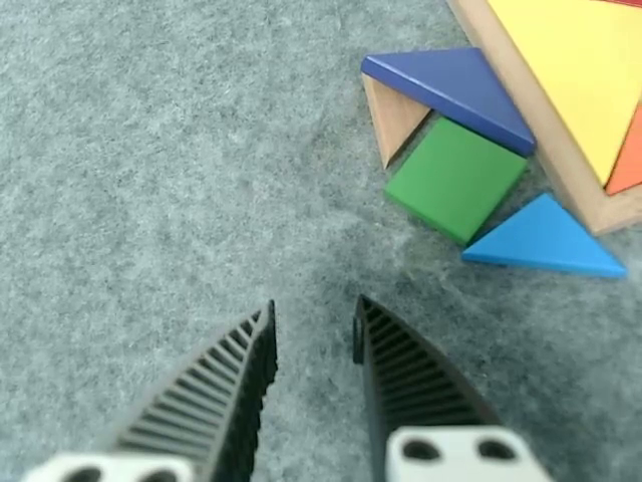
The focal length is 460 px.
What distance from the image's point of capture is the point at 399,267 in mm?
153

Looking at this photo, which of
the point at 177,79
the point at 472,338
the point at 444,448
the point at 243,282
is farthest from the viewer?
the point at 177,79

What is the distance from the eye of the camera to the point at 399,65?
0.160 metres

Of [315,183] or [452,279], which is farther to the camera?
[315,183]

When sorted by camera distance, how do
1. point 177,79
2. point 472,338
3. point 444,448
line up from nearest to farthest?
point 444,448
point 472,338
point 177,79

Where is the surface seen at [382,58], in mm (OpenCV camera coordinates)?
(25, -62, 161)

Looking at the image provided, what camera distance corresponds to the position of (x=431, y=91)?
157 mm

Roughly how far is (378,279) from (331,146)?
0.054m

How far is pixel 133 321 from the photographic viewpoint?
16.9 cm

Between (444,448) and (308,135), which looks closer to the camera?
(444,448)

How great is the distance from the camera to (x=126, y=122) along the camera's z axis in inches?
7.57

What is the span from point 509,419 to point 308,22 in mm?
165

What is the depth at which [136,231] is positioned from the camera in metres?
0.177

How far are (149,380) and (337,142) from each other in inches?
4.34

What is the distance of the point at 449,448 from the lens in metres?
0.071

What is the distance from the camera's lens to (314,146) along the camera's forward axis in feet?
0.570

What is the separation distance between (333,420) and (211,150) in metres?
0.110

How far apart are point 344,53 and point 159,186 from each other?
9.1cm

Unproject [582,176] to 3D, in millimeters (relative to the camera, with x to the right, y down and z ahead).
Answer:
(83, -18, 140)

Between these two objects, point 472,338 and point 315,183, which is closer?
point 472,338

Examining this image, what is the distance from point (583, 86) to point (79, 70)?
0.203 metres

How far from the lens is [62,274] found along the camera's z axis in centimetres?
17.9

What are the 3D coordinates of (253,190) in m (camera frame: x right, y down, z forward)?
(-0.022, -0.017, 0.173)
